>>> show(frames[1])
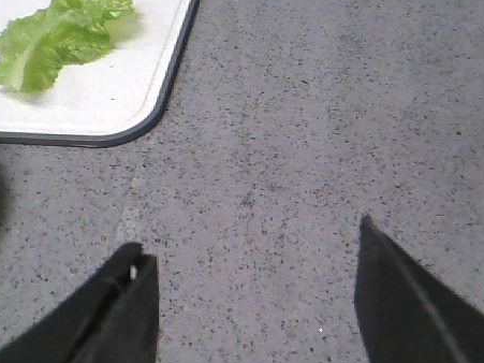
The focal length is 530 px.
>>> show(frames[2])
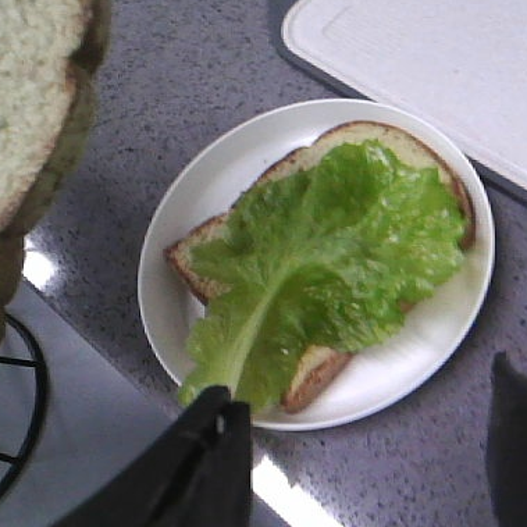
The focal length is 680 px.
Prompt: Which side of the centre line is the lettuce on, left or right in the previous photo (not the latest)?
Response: left

